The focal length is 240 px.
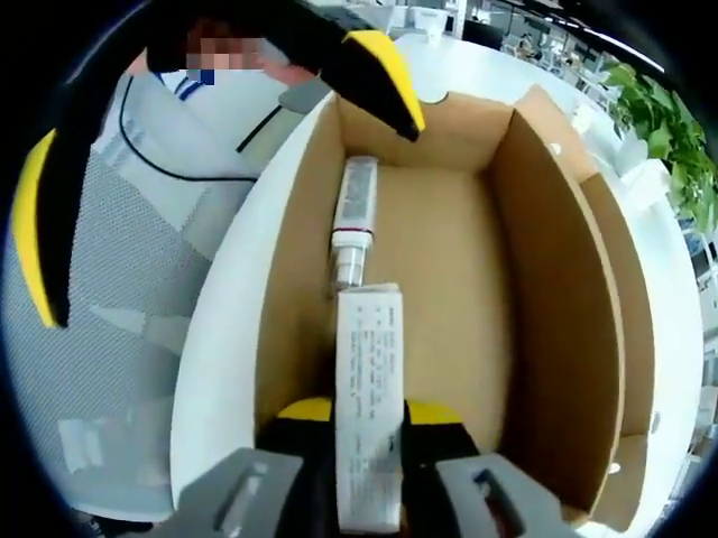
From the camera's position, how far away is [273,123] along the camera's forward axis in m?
1.386

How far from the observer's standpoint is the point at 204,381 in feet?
0.491

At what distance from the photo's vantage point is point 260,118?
132.0 cm

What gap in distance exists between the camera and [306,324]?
0.396 ft

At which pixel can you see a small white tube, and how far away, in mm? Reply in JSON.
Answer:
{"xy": [353, 219], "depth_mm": 157}

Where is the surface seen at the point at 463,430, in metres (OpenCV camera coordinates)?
(0.035, 0.054, 0.072)

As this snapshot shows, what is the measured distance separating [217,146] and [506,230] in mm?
297

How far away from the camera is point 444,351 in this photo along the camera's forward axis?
15.0 centimetres

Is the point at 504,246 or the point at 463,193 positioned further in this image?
the point at 463,193

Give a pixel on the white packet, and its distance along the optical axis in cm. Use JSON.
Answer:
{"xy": [368, 381], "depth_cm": 9.1}

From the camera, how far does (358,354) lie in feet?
0.316

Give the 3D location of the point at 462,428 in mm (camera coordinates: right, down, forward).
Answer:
(35, 53, 73)

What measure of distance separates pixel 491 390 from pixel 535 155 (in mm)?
173

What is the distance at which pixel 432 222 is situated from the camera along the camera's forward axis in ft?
0.607

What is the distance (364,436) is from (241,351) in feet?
0.407

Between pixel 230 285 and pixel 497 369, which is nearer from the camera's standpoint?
pixel 497 369

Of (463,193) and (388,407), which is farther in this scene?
(463,193)

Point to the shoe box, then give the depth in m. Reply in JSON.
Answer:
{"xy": [550, 280], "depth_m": 0.121}

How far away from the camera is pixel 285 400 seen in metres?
0.093

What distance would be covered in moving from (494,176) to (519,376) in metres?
0.179
